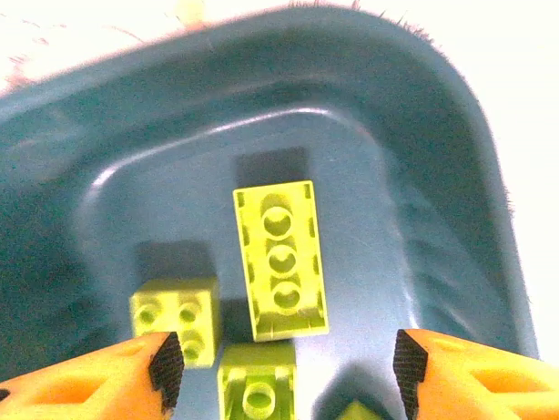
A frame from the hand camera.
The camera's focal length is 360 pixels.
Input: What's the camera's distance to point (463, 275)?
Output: 12.0 cm
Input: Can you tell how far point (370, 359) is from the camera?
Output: 16.5 cm
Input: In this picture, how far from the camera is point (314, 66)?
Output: 11.3 cm
